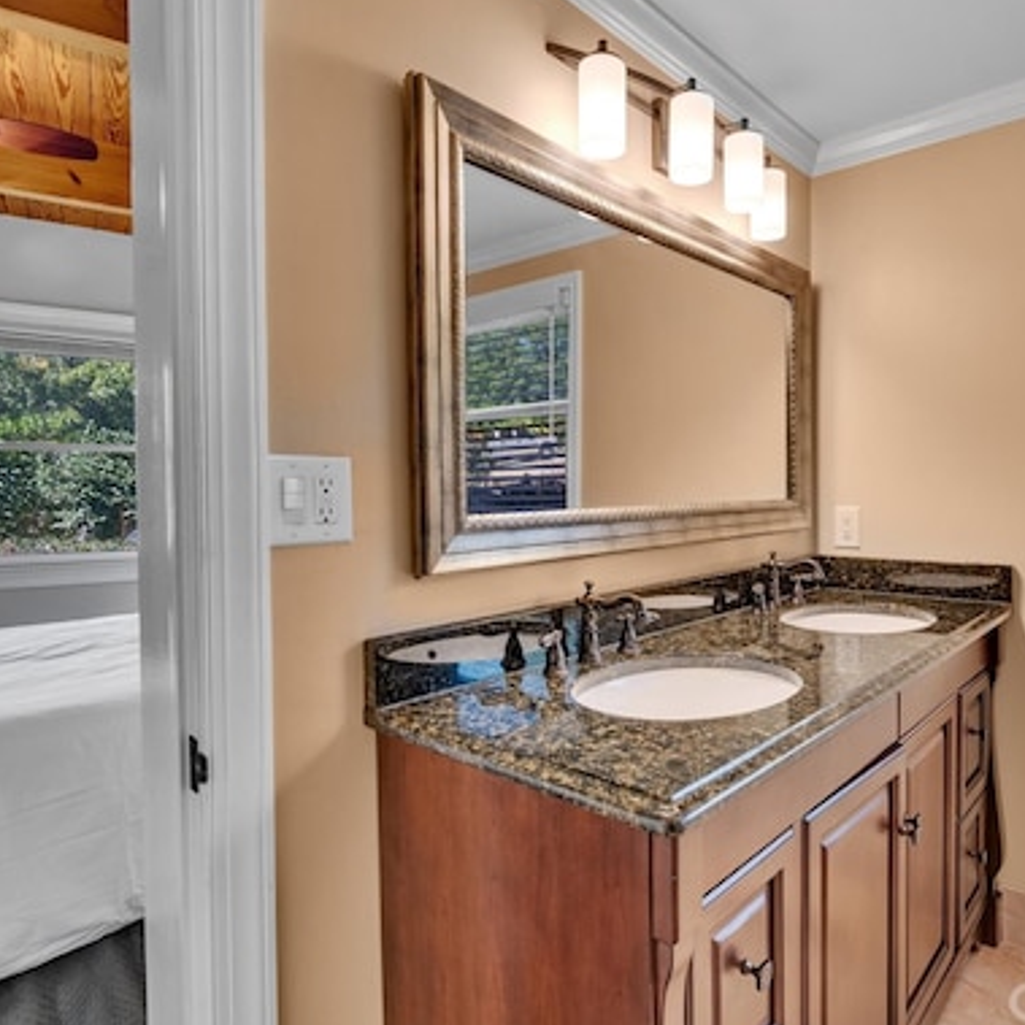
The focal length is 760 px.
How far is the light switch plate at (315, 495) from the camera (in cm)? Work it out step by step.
Endpoints: (309, 455), (309, 544)
Real size ≈ 12.5 cm
Size in pixels = 544 − 455 = 89 px
Distance = focal length × real size / size in pixels = 760 × 12.5 / 89 = 106.7 cm
